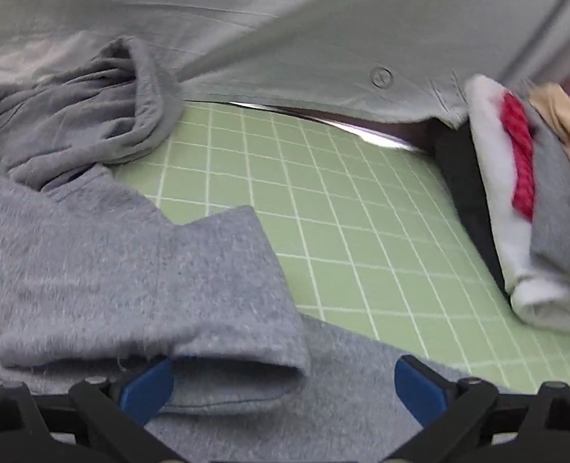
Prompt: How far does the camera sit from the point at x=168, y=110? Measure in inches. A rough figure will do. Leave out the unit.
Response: 14

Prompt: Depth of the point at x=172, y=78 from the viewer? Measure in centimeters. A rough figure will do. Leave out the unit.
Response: 40

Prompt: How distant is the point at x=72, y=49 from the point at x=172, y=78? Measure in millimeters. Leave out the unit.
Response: 147

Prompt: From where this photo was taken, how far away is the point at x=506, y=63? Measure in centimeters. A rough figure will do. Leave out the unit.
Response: 44

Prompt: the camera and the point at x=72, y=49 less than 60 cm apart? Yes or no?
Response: yes

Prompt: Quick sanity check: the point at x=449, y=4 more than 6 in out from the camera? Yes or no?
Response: yes

